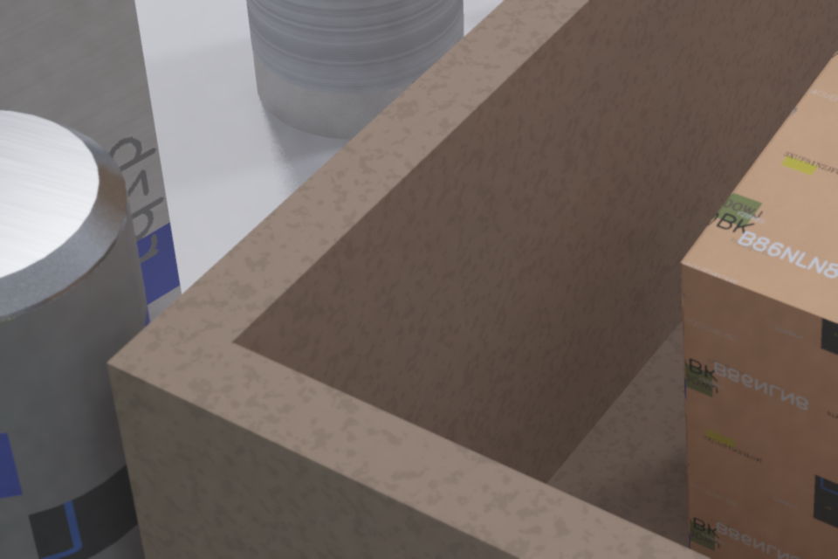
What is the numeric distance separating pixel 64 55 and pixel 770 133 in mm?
171

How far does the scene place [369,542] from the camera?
1.001ft

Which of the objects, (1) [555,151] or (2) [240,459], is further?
(1) [555,151]

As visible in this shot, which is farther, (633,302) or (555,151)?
(633,302)

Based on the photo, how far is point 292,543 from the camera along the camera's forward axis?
0.318 m

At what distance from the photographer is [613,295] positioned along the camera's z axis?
1.472 feet

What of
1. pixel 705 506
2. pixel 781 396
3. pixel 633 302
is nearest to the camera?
pixel 781 396

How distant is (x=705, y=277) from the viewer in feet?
1.200

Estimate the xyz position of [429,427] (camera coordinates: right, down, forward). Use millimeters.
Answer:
(2, 28, 393)

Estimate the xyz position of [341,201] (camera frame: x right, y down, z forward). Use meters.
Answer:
(-0.013, -0.013, 0.345)

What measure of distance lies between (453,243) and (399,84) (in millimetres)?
177

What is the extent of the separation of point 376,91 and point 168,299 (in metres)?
0.087

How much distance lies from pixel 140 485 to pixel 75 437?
13mm

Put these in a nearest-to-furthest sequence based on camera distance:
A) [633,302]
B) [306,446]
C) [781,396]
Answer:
[306,446], [781,396], [633,302]

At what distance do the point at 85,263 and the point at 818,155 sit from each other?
0.140m

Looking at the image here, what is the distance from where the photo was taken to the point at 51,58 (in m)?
0.435

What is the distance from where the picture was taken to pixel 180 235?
52.8cm

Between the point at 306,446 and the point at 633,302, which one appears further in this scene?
the point at 633,302

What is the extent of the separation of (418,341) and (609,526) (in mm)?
94

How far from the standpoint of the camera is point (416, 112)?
36.3 centimetres

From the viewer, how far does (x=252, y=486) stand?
0.315 m

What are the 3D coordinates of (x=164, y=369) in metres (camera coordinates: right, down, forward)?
(-0.039, 0.014, 0.317)

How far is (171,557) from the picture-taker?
1.125 ft
